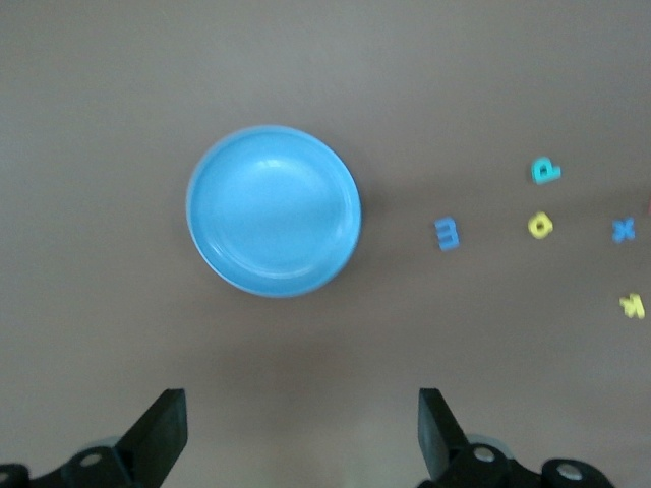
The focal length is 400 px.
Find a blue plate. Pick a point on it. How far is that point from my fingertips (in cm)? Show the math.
Where the fingertips would meet: pixel (303, 397), depth ≈ 16.4 cm
Blue plate: pixel (275, 208), depth ≈ 47.1 cm
Forward = object depth - fingertip depth = 47.1 - 16.4 = 30.7 cm
Right of the fingertips ≈ -5.4 cm
Down from the fingertips ≈ -10.9 cm
Total distance = √(forward² + right² + down²) = √(30.7² + (-5.4)² + (-10.9)²) = 33.0 cm
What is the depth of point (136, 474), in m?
0.114
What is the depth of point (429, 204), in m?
0.480
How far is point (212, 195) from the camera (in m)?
0.460
